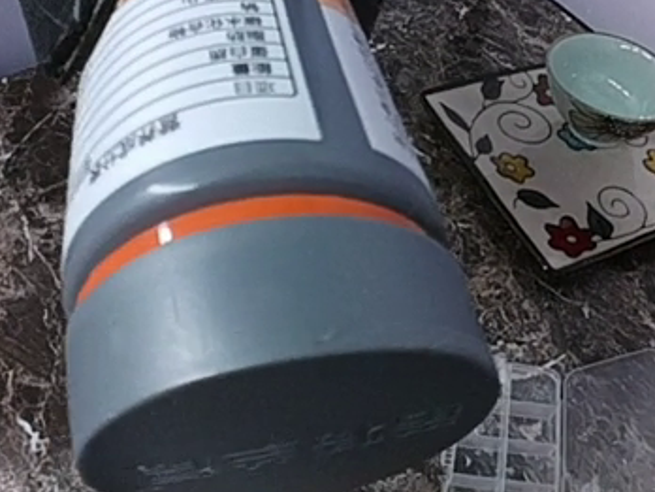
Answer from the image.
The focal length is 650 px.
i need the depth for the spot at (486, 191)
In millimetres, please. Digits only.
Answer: 464
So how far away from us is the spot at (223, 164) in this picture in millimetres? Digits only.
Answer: 65
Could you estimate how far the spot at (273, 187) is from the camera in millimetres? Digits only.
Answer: 65
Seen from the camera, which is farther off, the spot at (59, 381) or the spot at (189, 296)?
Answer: spot at (59, 381)
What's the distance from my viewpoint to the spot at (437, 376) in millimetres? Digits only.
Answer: 65
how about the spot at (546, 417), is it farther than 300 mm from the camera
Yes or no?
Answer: yes
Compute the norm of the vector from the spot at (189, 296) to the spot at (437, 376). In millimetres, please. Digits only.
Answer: 26
